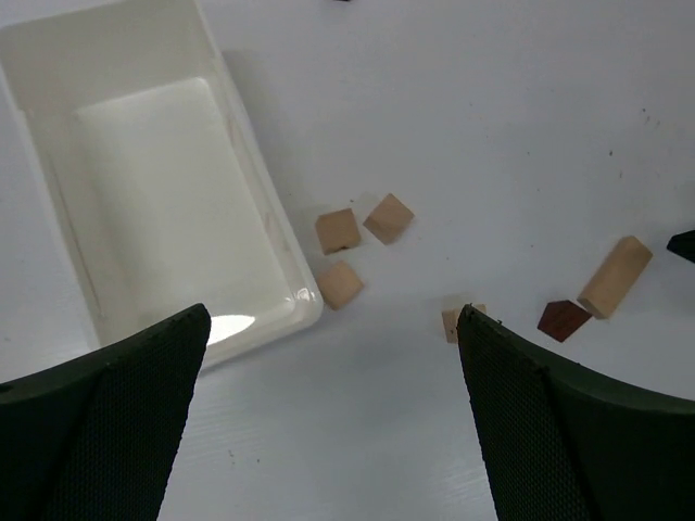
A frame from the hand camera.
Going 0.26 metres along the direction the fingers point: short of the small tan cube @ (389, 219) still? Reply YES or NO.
NO.

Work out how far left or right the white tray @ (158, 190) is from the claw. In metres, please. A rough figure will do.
0.16 metres left, roughly.

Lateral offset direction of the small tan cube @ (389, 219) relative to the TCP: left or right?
It's right for the small tan cube @ (389, 219).

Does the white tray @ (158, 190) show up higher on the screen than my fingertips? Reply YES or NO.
YES.

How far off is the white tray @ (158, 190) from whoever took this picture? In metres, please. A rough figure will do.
Roughly 0.37 metres.

